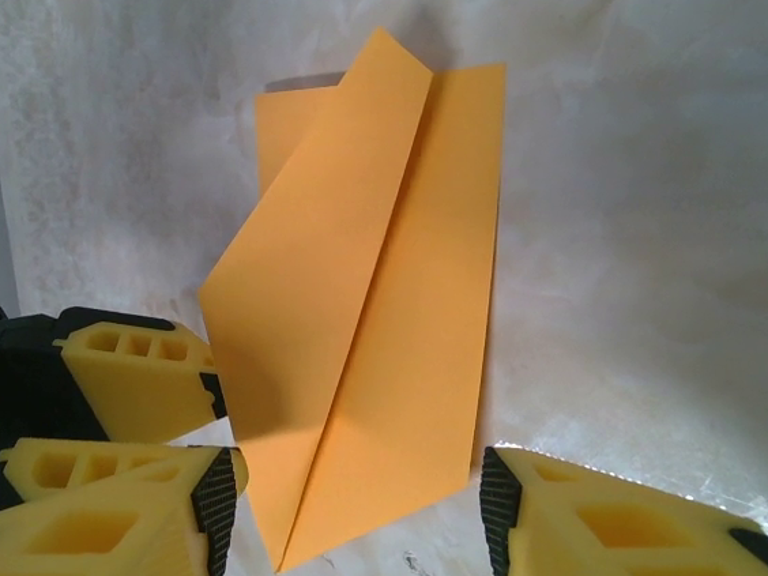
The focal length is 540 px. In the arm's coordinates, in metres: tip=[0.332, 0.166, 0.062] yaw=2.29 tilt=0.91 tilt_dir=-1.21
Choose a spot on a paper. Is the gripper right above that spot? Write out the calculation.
Paper: at (392, 443)
Spot straight below the gripper: (525, 397)
Offset right in the image: about -0.042 m
Offset up in the image: about -0.027 m
Image right, in the arm's axes = (cos(yaw), sin(yaw)) = (cos(2.29), sin(2.29)) = (-0.659, 0.752)
Image up, in the arm's axes = (-sin(yaw), cos(yaw)) = (-0.752, -0.659)
Move = offset right * image right + offset up * image up = -0.042 * (-0.659, 0.752) + (-0.027) * (-0.752, -0.659) = (0.048, -0.014) m
New position = tip + move = (0.332, 0.166) + (0.048, -0.014) = (0.380, 0.152) m
Distance to move = sqrt(0.048^2 + (-0.014)^2) = 0.050 m
Lined up (within 0.02 m)? 0.050 >= 0.02, so no
